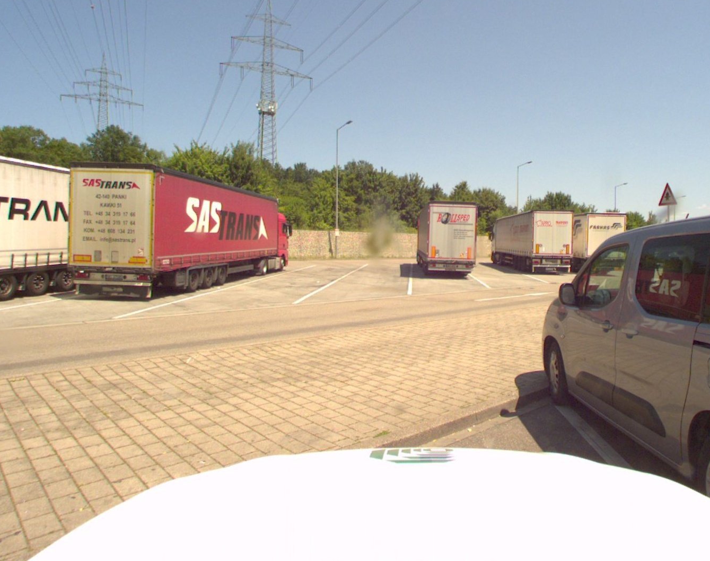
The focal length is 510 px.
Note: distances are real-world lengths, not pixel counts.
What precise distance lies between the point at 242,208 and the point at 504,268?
72.8 ft

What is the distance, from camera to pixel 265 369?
249 inches

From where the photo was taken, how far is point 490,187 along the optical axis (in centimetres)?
7280

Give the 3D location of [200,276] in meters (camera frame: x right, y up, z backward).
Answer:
(-5.50, 0.18, -19.36)

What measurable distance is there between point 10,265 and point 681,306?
17559 mm

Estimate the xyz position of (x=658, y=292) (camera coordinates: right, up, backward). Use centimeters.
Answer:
(202, -8, -324)

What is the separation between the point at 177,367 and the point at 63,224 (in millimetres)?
13837

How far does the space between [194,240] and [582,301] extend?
16.0m

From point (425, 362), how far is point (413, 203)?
2160 inches

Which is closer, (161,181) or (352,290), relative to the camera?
(161,181)

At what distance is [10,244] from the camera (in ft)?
51.9

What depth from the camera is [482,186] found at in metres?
71.6

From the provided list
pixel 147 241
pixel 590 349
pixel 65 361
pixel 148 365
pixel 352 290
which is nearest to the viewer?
pixel 590 349

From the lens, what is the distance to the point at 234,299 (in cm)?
1690

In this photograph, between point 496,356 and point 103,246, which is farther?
point 103,246

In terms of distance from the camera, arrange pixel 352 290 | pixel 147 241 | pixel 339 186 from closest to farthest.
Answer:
1. pixel 147 241
2. pixel 352 290
3. pixel 339 186

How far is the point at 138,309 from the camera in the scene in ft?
47.5

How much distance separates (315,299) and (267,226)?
35.3 ft

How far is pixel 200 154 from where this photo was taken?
45.1 meters

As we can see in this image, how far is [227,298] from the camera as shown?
1726 centimetres

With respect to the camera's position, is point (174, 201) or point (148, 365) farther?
point (174, 201)

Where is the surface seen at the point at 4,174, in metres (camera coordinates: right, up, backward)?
(-9.81, 2.99, -15.46)

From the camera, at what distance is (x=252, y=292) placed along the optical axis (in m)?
19.0
